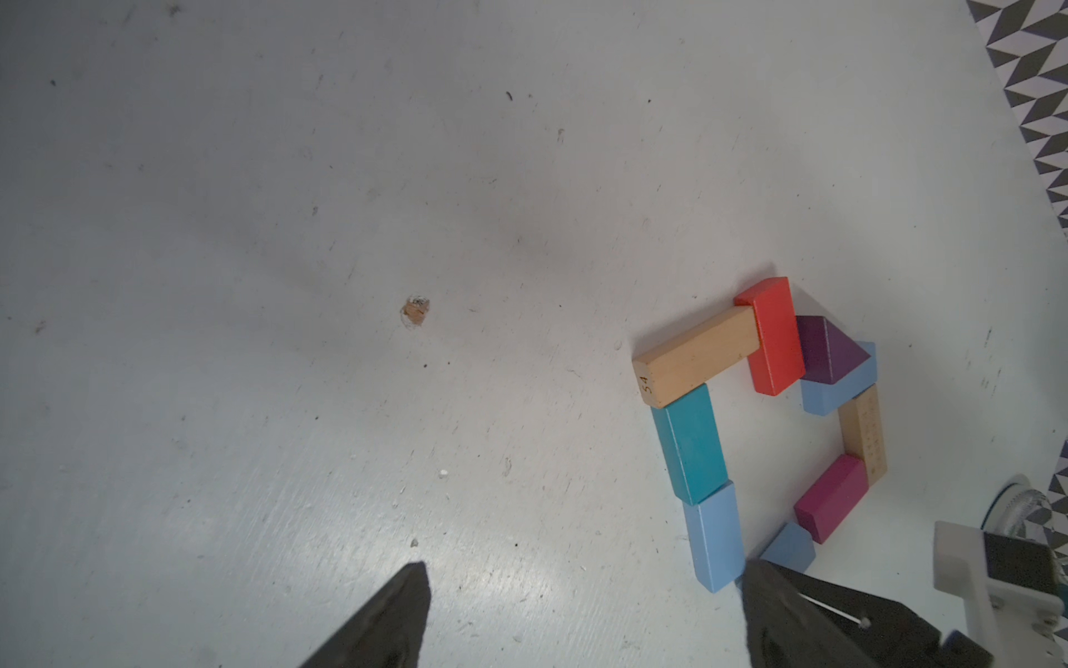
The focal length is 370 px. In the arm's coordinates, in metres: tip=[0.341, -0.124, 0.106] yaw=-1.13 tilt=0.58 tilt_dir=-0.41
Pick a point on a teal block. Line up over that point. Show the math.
Teal block: at (684, 421)
Spot straight below the gripper: (473, 450)
Offset right in the picture: about 0.111 m
Offset up in the picture: about 0.003 m
Picture right, in the arm's axes = (cos(yaw), sin(yaw)) = (cos(-1.13), sin(-1.13)) = (0.427, -0.904)
Picture up, in the arm's axes = (-sin(yaw), cos(yaw)) = (0.904, 0.427)
Move = offset right * picture right + offset up * picture up = 0.111 * (0.427, -0.904) + 0.003 * (0.904, 0.427) = (0.050, -0.099) m
New position = tip + move = (0.341, -0.124) + (0.050, -0.099) = (0.391, -0.223) m
Distance to move = sqrt(0.050^2 + (-0.099)^2) = 0.111 m
Lined up before moving (within 0.02 m)? 0.111 >= 0.02, so no
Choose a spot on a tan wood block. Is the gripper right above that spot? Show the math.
Tan wood block: at (721, 342)
Spot straight below the gripper: (473, 450)
Offset right in the picture: about 0.135 m
Offset up in the picture: about 0.042 m
Picture right, in the arm's axes = (cos(yaw), sin(yaw)) = (cos(-1.13), sin(-1.13)) = (0.427, -0.904)
Picture up, in the arm's axes = (-sin(yaw), cos(yaw)) = (0.904, 0.427)
Move = offset right * picture right + offset up * picture up = 0.135 * (0.427, -0.904) + 0.042 * (0.904, 0.427) = (0.096, -0.104) m
New position = tip + move = (0.341, -0.124) + (0.096, -0.104) = (0.437, -0.228) m
Distance to move = sqrt(0.096^2 + (-0.104)^2) = 0.142 m
Lined up (within 0.02 m)? 0.142 >= 0.02, so no
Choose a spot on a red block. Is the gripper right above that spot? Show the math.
Red block: at (776, 363)
Spot straight below the gripper: (473, 450)
Offset right in the picture: about 0.181 m
Offset up in the picture: about 0.029 m
Picture right, in the arm's axes = (cos(yaw), sin(yaw)) = (cos(-1.13), sin(-1.13)) = (0.427, -0.904)
Picture up, in the arm's axes = (-sin(yaw), cos(yaw)) = (0.904, 0.427)
Move = offset right * picture right + offset up * picture up = 0.181 * (0.427, -0.904) + 0.029 * (0.904, 0.427) = (0.104, -0.151) m
New position = tip + move = (0.341, -0.124) + (0.104, -0.151) = (0.445, -0.275) m
Distance to move = sqrt(0.104^2 + (-0.151)^2) = 0.183 m
Lined up (within 0.02 m)? 0.183 >= 0.02, so no
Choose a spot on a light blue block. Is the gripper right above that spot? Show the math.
Light blue block: at (821, 397)
Spot straight below the gripper: (473, 450)
Offset right in the picture: about 0.231 m
Offset up in the picture: about 0.004 m
Picture right, in the arm's axes = (cos(yaw), sin(yaw)) = (cos(-1.13), sin(-1.13)) = (0.427, -0.904)
Picture up, in the arm's axes = (-sin(yaw), cos(yaw)) = (0.904, 0.427)
Move = offset right * picture right + offset up * picture up = 0.231 * (0.427, -0.904) + 0.004 * (0.904, 0.427) = (0.102, -0.207) m
New position = tip + move = (0.341, -0.124) + (0.102, -0.207) = (0.443, -0.331) m
Distance to move = sqrt(0.102^2 + (-0.207)^2) = 0.231 m
Lined up (within 0.02 m)? 0.231 >= 0.02, so no
